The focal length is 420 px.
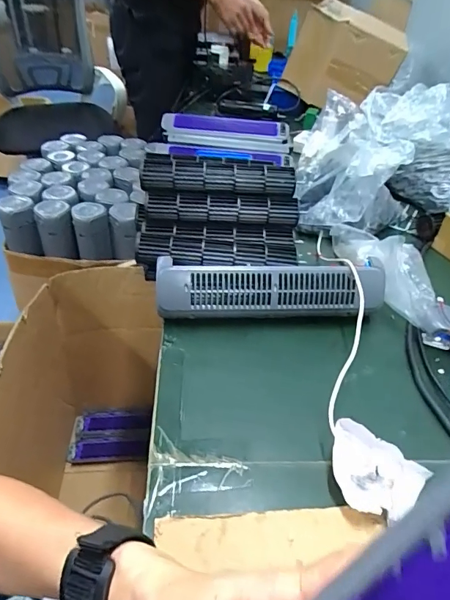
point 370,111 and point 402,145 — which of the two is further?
point 370,111

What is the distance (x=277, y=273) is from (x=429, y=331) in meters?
0.217

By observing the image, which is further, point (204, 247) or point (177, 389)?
point (204, 247)

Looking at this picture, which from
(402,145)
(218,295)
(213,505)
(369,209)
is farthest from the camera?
(369,209)

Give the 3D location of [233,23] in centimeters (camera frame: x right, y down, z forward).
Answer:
(2.2, -72.1, 109.4)

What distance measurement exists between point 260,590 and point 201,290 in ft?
1.237

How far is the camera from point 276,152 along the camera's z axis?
857mm

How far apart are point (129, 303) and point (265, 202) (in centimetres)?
48.5

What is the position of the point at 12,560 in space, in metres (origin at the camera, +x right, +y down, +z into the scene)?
(-0.135, 0.165, 0.267)

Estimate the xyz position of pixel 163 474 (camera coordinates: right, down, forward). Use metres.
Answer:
(-0.058, 0.166, 0.399)

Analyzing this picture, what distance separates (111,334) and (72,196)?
33.4 cm

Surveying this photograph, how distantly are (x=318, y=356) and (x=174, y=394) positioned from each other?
7.38 inches

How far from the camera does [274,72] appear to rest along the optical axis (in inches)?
52.47

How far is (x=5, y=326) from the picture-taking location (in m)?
1.072

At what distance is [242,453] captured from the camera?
1.402 feet

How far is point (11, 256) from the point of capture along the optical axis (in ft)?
3.126

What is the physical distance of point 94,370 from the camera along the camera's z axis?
112.5 centimetres

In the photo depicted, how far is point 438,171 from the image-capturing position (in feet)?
2.626

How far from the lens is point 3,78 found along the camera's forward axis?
1.512 m

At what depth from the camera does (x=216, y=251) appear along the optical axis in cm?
57.0

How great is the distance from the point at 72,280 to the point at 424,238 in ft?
2.341

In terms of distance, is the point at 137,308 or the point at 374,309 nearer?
the point at 374,309

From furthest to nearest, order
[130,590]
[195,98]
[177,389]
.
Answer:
1. [195,98]
2. [177,389]
3. [130,590]
